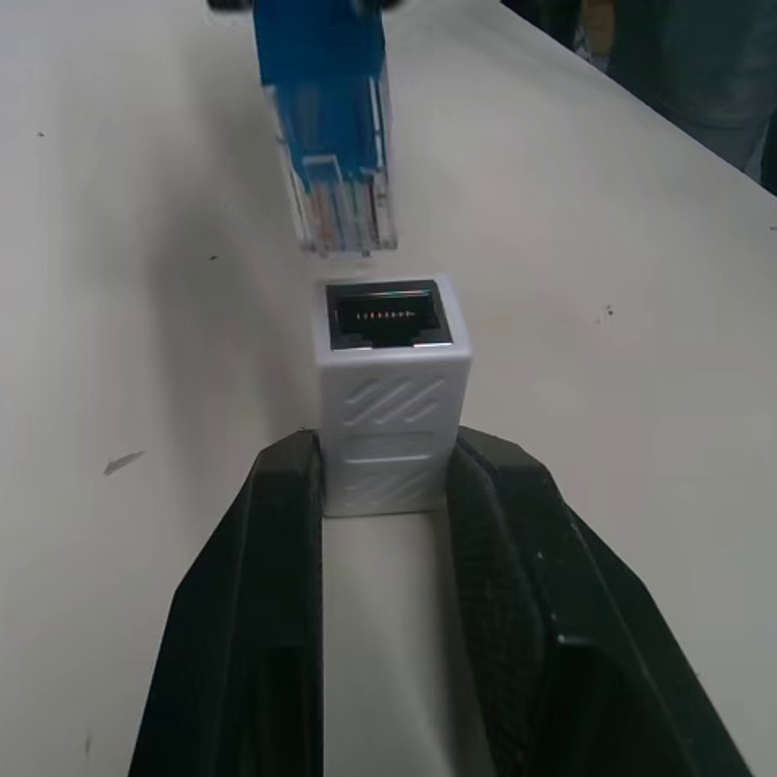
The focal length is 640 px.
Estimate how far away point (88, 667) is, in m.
0.092
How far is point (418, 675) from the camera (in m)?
0.087
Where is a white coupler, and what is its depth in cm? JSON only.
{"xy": [386, 395], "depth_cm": 8.7}
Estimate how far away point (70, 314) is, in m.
0.147
